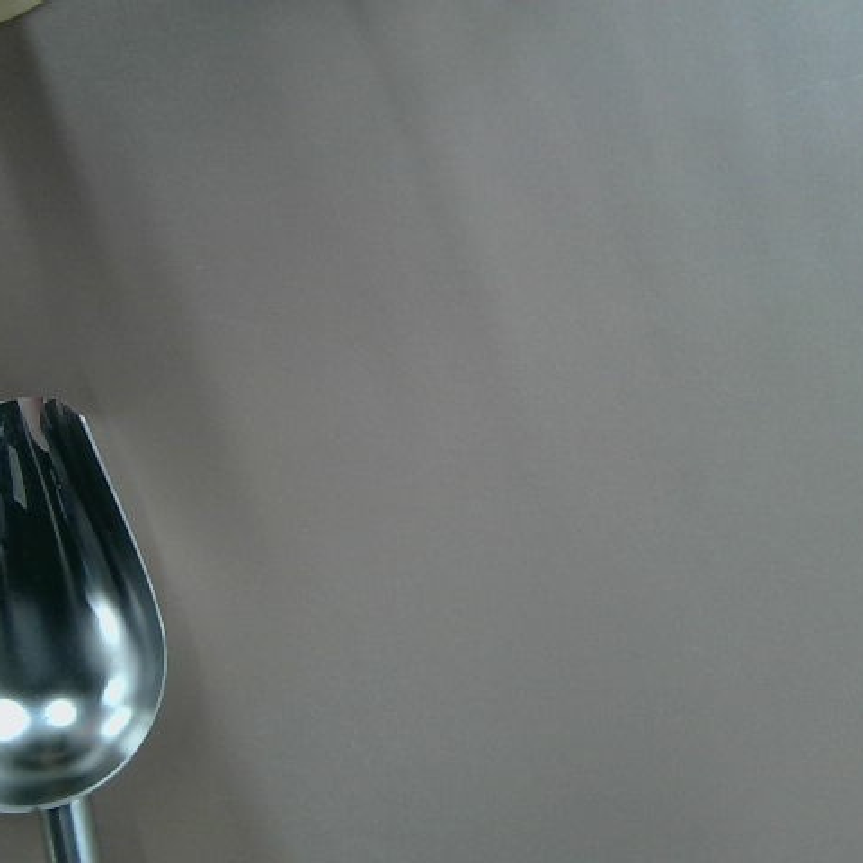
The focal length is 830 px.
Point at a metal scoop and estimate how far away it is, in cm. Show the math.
Pixel: (26, 615)
Edge pixels: (27, 398), (27, 809)
Size in pixels = 809 - 398 = 411 px
True size ~ 14.9 cm
Distance from the camera = focal length * true size / size in pixels = 830 * 14.9 / 411 = 30.1 cm
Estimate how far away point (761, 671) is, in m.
0.358
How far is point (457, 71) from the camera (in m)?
0.340
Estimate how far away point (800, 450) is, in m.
0.356
